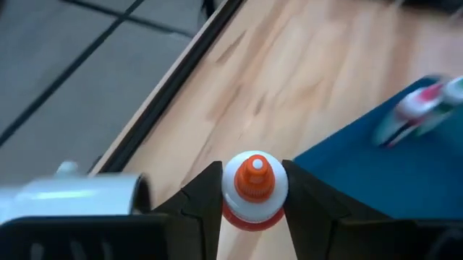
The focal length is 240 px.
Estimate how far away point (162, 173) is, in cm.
35.1
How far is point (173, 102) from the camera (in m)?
0.412
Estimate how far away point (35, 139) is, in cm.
136.4
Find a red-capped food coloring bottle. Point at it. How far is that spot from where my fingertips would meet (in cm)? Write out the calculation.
Where the fingertips would meet: at (254, 173), depth ≈ 11.0 cm
Red-capped food coloring bottle: at (255, 179), depth ≈ 8.1 cm
Ahead = object depth - fingertip depth = 8.1 - 11.0 = -2.9 cm
Right of the fingertips ≈ -0.3 cm
Down from the fingertips ≈ -0.3 cm
Total distance = √(ahead² + right² + down²) = √((-2.9)² + (-0.3)² + (-0.3)²) = 2.9 cm
